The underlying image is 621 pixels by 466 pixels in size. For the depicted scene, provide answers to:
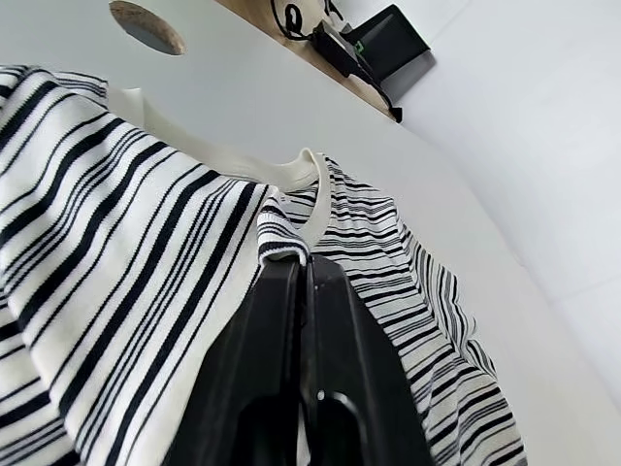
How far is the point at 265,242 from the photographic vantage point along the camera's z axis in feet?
0.33

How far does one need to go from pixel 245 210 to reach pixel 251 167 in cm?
8.3

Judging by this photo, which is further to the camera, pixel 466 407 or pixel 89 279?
pixel 466 407

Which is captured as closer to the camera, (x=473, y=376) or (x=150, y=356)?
(x=150, y=356)

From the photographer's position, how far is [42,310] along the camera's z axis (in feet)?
0.29

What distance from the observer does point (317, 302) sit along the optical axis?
67mm

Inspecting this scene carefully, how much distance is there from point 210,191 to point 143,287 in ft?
0.15

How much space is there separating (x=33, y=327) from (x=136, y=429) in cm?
4.4

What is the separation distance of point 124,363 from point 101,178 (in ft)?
0.23

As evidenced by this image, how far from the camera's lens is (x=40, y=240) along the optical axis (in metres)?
0.10

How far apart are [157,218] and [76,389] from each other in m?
0.06

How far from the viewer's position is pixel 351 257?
20.1 cm

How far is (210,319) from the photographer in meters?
0.10

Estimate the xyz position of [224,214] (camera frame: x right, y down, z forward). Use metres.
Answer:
(-0.036, -0.014, 0.120)

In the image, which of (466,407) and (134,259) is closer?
(134,259)

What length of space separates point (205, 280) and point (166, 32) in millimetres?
220

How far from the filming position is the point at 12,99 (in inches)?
4.23

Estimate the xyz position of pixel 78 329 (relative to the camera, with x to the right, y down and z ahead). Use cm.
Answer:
(-7.3, 2.5, 9.1)

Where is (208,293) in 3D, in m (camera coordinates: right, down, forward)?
(-0.039, 0.017, 0.108)

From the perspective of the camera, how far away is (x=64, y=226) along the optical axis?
10.1cm

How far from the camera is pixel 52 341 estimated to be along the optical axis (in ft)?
0.29
